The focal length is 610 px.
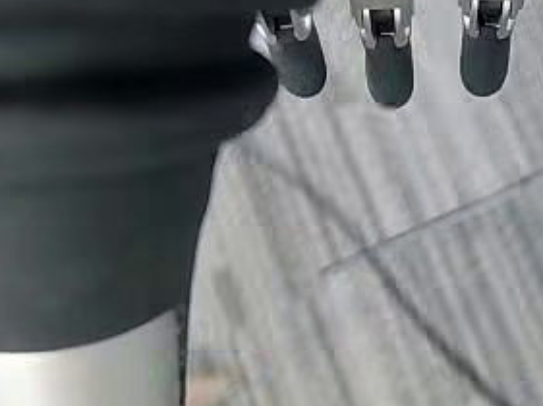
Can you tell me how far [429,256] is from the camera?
58.8cm

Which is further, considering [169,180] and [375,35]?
[375,35]

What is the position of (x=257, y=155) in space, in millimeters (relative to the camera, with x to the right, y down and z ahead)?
(-13, -52, 668)

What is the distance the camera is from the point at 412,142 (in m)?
0.611

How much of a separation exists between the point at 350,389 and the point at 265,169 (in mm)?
246

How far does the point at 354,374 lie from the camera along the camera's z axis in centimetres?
59.6

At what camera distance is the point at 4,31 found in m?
0.051

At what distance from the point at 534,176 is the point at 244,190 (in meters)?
0.301

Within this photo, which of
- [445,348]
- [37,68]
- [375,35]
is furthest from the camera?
[445,348]

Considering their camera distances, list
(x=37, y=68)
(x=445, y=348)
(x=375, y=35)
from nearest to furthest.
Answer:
(x=37, y=68), (x=375, y=35), (x=445, y=348)

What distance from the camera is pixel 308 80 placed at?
0.614ft

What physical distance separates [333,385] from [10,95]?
0.586m

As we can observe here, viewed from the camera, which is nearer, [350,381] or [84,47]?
[84,47]

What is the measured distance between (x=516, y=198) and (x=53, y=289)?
566 mm

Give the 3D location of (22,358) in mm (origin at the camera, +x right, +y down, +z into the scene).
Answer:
(-26, 16, 69)

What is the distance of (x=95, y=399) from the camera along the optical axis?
0.248ft

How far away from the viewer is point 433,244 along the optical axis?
1.929 ft

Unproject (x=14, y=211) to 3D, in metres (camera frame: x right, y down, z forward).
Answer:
(-0.022, 0.001, 0.059)

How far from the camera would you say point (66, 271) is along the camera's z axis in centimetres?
6.4

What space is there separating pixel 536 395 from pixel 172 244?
1.824 feet

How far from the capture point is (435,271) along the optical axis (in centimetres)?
58.3

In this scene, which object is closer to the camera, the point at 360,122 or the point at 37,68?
the point at 37,68

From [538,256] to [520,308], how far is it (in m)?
0.053
